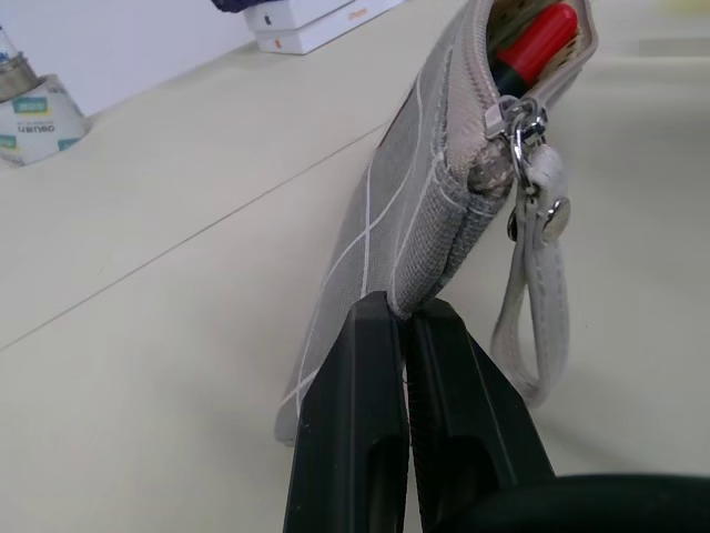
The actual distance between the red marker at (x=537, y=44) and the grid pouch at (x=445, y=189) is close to 0.13 meters.
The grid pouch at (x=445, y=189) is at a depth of 0.07 meters.
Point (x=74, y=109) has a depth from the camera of 0.46 meters.
